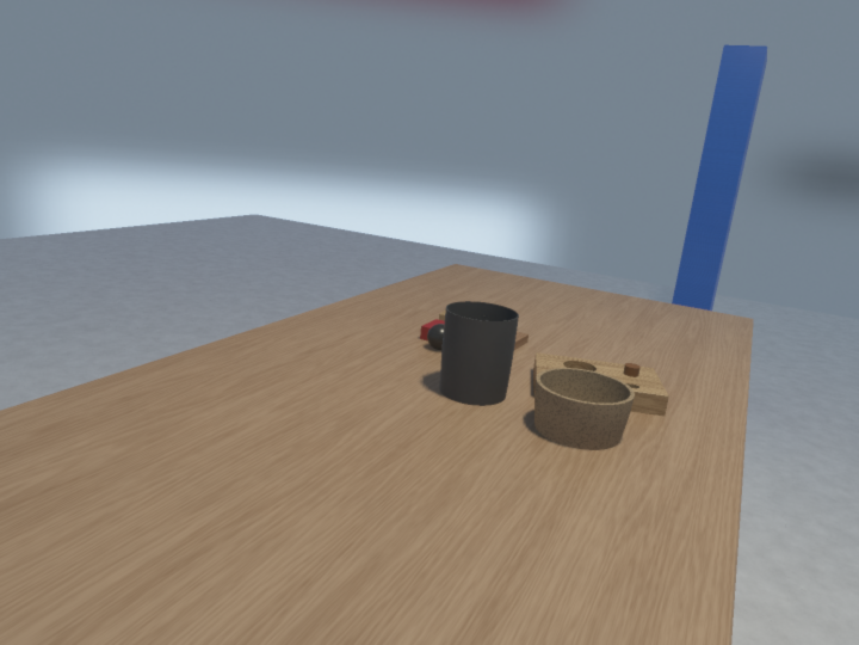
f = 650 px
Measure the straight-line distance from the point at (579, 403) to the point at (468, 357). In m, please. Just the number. 0.162
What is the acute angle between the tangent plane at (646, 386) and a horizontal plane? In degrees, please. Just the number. 1
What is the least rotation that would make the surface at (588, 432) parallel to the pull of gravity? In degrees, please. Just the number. 7
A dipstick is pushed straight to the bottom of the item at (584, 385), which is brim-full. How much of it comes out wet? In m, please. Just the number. 0.052
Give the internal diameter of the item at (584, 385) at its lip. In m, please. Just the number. 0.109
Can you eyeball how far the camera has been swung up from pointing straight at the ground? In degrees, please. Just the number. 74
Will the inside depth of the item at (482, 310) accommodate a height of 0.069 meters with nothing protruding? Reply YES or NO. YES
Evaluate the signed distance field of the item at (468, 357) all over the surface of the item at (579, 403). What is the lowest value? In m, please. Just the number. 0.050
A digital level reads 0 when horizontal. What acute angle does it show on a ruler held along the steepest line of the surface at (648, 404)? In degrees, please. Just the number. 90
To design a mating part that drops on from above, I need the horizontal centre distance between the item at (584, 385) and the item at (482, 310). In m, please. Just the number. 0.158
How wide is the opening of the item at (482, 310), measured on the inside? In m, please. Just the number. 0.095
